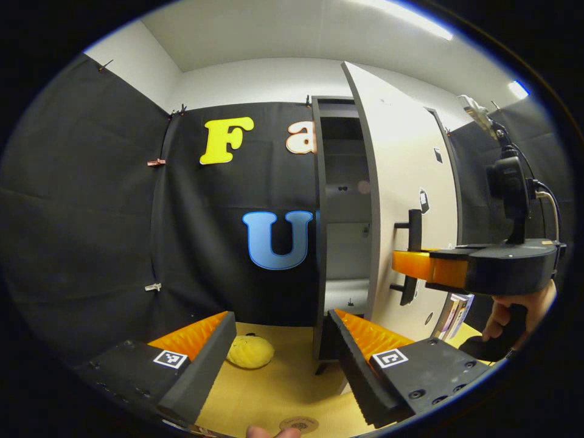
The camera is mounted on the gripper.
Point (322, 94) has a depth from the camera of 94.3 cm.
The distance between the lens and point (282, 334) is 75.8 cm.
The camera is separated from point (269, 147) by 90.2 cm.
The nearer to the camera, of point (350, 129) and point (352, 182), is point (350, 129).
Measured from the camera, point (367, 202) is 69.8 cm away.
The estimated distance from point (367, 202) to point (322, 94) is 82.4 cm.
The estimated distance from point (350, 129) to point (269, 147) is 45.6 cm.
